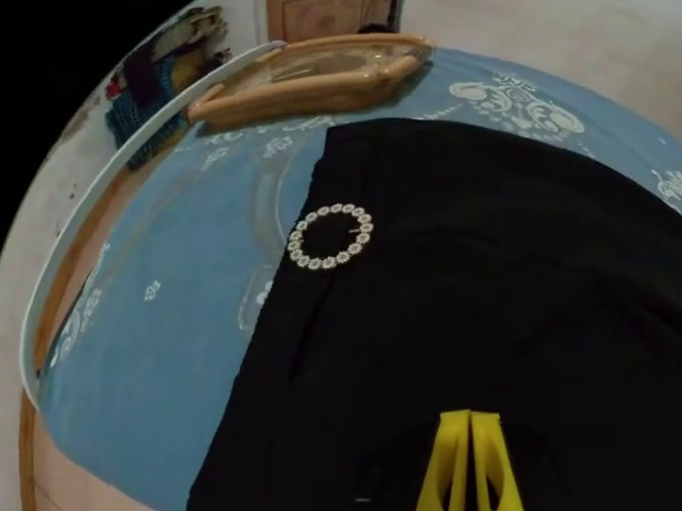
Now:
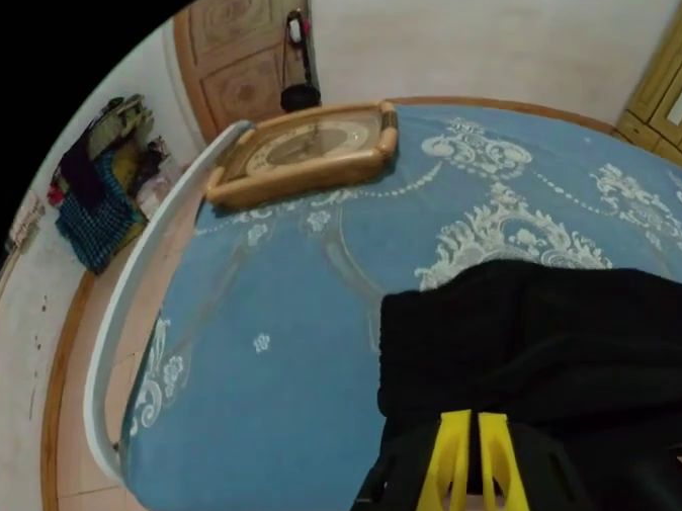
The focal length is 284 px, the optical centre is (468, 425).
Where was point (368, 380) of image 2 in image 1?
[219, 366]
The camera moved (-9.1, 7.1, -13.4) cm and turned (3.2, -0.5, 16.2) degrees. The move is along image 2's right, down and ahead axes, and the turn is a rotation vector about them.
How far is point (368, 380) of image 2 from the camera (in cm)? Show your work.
Same point in image 1: (219, 366)
Lens distortion: too large to triangulate
Estimated depth ≈ 31.1 cm
